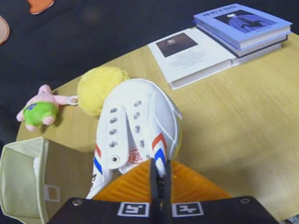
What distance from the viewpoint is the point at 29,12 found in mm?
531

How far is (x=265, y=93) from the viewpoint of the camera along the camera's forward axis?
32.3 cm

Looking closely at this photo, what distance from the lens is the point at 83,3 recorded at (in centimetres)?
56.2

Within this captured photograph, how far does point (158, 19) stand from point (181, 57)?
331mm

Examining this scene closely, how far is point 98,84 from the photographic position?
1.366 feet

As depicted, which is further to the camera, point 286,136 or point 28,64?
point 28,64

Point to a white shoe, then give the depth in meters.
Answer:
(136,127), 0.161 meters

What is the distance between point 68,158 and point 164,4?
2.218 ft

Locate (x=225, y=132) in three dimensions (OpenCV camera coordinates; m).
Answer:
(0.135, 0.044, 0.315)

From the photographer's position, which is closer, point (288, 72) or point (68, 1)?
point (288, 72)

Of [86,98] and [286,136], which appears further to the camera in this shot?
[86,98]

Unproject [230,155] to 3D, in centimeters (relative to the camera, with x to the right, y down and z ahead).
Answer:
(13.3, 8.6, 28.4)

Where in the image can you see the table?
[282,124]

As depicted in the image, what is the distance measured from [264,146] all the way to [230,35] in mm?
280

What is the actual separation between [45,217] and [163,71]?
43.8 cm

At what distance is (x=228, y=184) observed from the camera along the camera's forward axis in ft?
0.84

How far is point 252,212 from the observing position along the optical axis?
63mm

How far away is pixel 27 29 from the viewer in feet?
1.95

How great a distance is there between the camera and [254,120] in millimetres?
302
